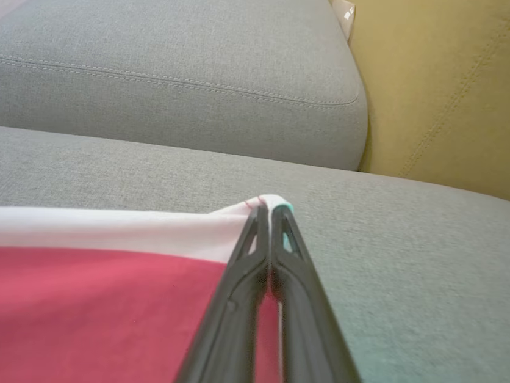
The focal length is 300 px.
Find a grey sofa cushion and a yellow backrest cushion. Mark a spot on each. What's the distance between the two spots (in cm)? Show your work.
Grey sofa cushion: at (177, 51), depth: about 38.8 cm
Yellow backrest cushion: at (502, 40), depth: about 28.3 cm
Gap across the image: about 34.6 cm
Depth gap = 38.8 - 28.3 = 10.5 cm
Distance = sqrt(gap across the image^2 + depth gap^2) = sqrt(34.6^2 + 10.5^2) = 36.2 cm
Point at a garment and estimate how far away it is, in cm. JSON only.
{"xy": [34, 296], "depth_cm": 13.8}
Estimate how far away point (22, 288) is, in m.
0.14
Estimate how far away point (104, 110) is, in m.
0.38
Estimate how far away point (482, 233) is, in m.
0.22
